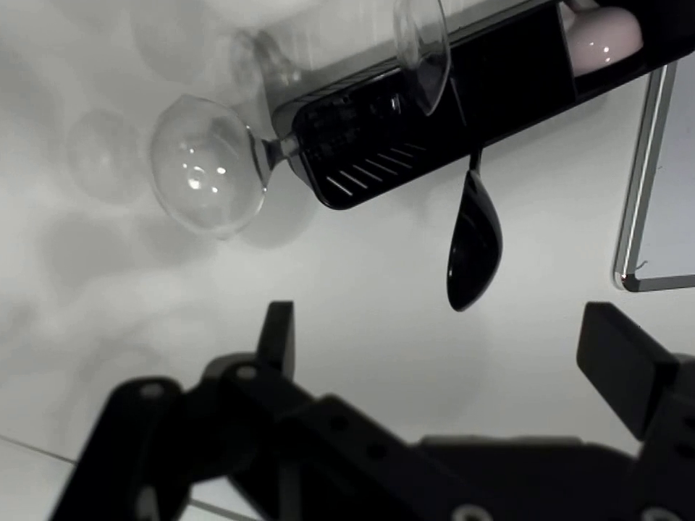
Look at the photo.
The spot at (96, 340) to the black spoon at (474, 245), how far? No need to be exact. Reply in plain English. Straight line: 12in.
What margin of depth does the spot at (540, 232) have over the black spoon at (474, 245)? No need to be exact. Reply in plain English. By about 10in.
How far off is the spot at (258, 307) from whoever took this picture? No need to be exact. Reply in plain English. Around 17in.
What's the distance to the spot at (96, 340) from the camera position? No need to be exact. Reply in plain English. That's 16in.
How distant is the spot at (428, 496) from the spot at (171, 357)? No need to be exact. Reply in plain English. roughly 15in
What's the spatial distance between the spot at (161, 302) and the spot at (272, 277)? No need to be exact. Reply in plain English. Estimated: 4in.
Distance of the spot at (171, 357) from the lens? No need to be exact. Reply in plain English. Around 17in.
